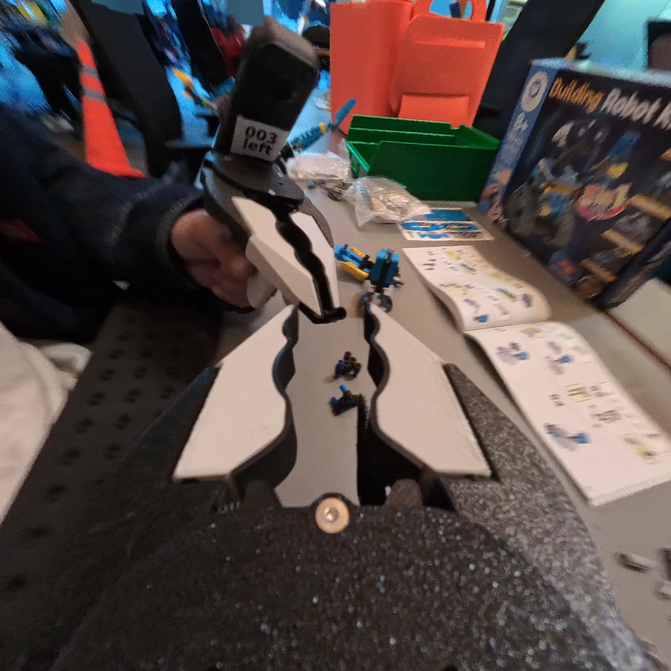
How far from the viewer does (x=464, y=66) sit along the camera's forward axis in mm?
628

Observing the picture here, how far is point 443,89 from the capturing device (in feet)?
2.125

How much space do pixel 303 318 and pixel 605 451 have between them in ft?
1.011

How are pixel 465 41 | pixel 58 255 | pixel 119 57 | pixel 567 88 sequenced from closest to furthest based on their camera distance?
1. pixel 58 255
2. pixel 567 88
3. pixel 465 41
4. pixel 119 57

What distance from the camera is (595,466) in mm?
236

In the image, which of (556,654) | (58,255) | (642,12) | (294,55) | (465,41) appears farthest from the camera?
(642,12)

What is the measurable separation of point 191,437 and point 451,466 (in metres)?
0.063

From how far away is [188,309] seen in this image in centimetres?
28.6

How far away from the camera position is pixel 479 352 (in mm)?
314

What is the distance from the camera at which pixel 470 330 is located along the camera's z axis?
0.334 meters

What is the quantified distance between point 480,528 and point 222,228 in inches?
9.44

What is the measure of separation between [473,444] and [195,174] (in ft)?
3.993

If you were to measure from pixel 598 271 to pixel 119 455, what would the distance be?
0.561m

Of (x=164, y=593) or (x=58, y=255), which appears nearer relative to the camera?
(x=164, y=593)

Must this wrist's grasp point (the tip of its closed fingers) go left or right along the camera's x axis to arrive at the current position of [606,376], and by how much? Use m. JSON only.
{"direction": "right", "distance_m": 0.290}

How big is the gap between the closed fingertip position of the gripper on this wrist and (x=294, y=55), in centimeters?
15.8

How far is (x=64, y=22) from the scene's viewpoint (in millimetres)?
2051

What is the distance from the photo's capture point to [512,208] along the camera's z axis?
0.509 meters

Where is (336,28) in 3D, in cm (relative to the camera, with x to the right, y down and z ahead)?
(0.1, -82.4, 75.5)

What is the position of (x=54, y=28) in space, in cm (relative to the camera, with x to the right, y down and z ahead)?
(-235.8, -258.1, 236.4)

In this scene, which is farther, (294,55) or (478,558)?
(294,55)

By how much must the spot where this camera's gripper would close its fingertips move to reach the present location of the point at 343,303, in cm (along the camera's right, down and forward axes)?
(1.1, -2.5, 19.4)

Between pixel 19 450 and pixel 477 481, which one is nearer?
pixel 477 481

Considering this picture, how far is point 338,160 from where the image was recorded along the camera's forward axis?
623 mm

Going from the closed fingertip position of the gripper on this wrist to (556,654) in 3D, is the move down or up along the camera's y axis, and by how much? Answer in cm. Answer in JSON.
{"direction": "down", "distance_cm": 5.7}

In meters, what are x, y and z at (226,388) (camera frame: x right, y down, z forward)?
(-0.033, 0.016, 0.084)

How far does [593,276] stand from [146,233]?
548 millimetres
